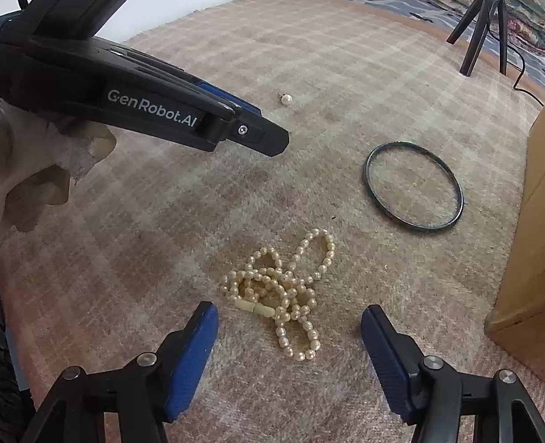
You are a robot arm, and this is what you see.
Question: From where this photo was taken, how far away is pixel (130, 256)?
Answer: 143 millimetres

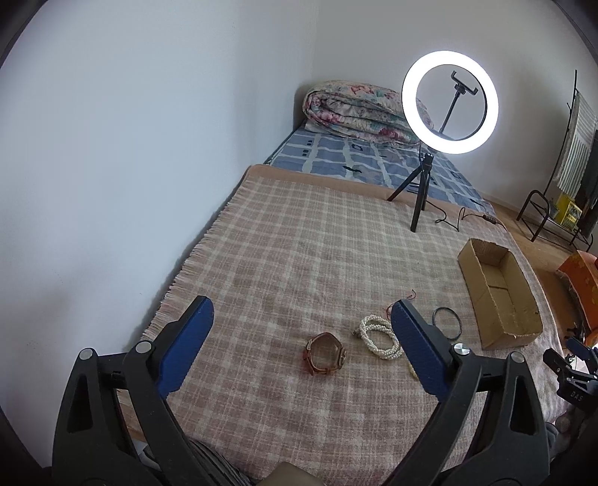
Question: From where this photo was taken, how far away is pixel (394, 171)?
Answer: 888 millimetres

